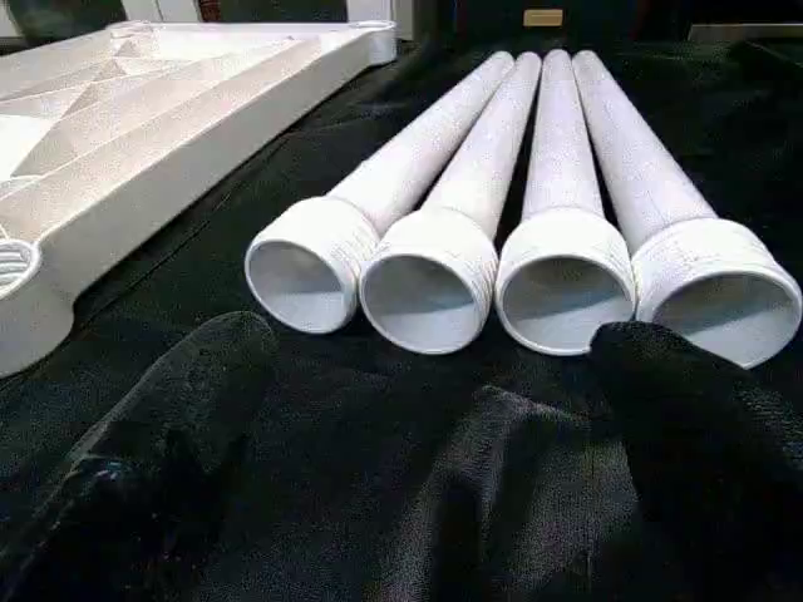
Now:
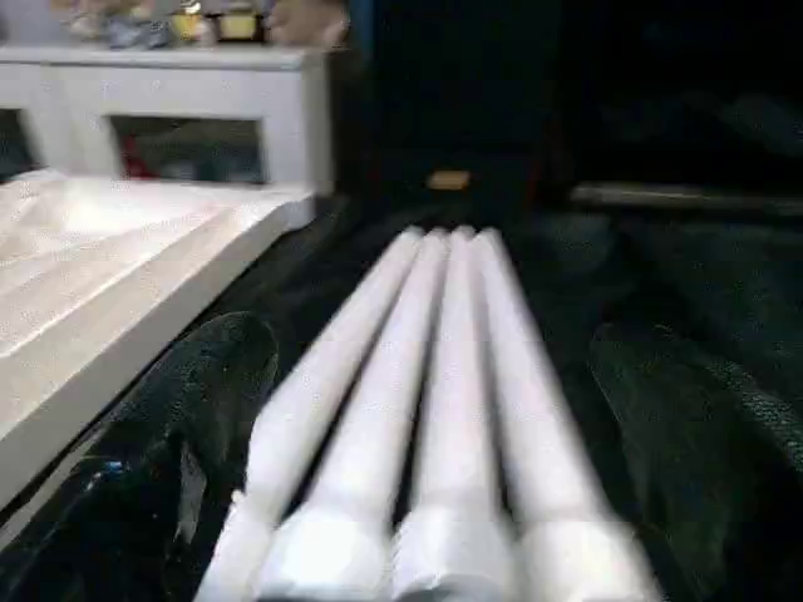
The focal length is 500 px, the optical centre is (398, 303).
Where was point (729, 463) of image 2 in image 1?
on the gripper
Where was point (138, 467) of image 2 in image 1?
on the gripper
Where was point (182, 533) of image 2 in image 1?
on the gripper
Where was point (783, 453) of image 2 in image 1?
on the gripper
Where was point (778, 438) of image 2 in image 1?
on the gripper
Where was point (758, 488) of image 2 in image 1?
on the gripper
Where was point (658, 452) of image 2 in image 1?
on the gripper
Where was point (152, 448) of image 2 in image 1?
on the gripper
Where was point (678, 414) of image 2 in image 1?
on the gripper
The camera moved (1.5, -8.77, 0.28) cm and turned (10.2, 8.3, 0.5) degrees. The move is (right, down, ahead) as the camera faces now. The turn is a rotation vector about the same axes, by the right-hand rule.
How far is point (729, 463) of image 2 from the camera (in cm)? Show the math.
Match in image 1: it moves with the camera, so can't triangulate
Depth: about 6.5 cm
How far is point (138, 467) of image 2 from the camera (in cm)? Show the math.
Match in image 1: it moves with the camera, so can't triangulate
Depth: about 6.2 cm
